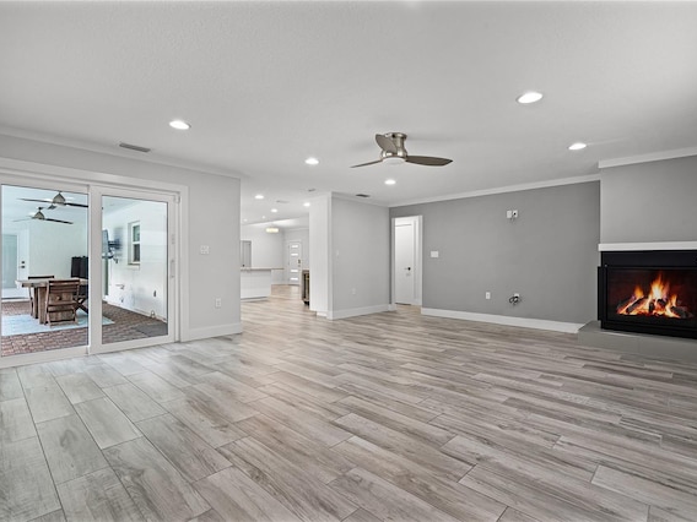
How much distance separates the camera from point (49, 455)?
2.05 meters

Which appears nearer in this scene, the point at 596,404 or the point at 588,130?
the point at 596,404

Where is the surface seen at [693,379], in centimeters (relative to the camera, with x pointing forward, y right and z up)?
(336, 329, -112)

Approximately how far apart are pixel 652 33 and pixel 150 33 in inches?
114

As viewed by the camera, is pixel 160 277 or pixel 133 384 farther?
pixel 160 277

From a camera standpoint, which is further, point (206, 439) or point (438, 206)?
point (438, 206)

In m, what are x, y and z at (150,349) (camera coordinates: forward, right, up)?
(4.46, -2.50, -1.12)

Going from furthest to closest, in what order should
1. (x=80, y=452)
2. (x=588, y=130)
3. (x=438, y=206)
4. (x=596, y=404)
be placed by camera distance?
(x=438, y=206) → (x=588, y=130) → (x=596, y=404) → (x=80, y=452)

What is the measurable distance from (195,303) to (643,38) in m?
5.24

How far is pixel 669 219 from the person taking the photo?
4304 mm

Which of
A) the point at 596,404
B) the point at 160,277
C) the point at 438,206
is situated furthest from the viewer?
the point at 438,206

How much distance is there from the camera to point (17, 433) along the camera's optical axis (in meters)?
2.31

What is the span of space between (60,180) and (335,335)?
12.9ft

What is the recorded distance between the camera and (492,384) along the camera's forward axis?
10.6ft

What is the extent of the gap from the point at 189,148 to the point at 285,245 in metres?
11.6

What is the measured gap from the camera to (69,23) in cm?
197

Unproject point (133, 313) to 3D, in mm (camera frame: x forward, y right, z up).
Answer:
(5255, -3203, -773)

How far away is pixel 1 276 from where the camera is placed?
3651 millimetres

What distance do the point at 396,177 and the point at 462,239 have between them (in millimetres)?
2272

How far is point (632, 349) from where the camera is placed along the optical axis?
4312mm

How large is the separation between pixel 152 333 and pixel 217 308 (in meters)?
0.90

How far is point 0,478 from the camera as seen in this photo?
183 centimetres

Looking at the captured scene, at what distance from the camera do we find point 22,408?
2.69 m
